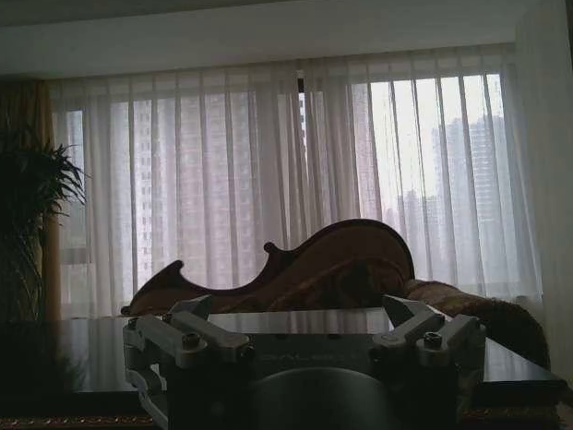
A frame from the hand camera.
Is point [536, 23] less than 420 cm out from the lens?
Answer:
yes
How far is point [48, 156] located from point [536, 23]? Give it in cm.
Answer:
about 292.5 cm
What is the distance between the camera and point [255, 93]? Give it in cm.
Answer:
about 279.6 cm
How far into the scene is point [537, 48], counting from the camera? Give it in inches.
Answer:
about 80.7 in
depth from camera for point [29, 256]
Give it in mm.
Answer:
about 2060 mm
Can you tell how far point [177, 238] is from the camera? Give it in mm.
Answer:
about 2719 mm
